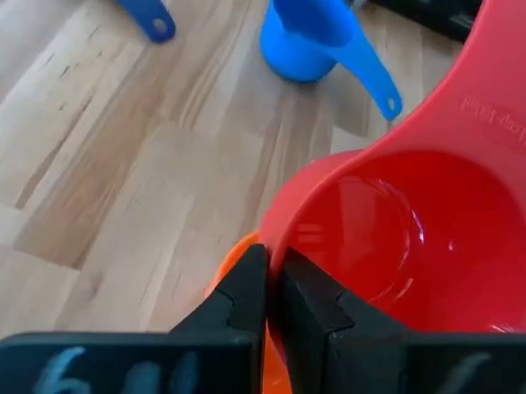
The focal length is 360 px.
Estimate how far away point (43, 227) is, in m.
0.198
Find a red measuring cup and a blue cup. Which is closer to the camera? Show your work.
Red measuring cup: at (414, 215), depth ≈ 13.1 cm
Blue cup: at (311, 36), depth ≈ 27.9 cm
Comparison: 13.1 < 27.9
Closer: red measuring cup
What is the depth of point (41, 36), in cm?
25.4
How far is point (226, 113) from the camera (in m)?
0.272
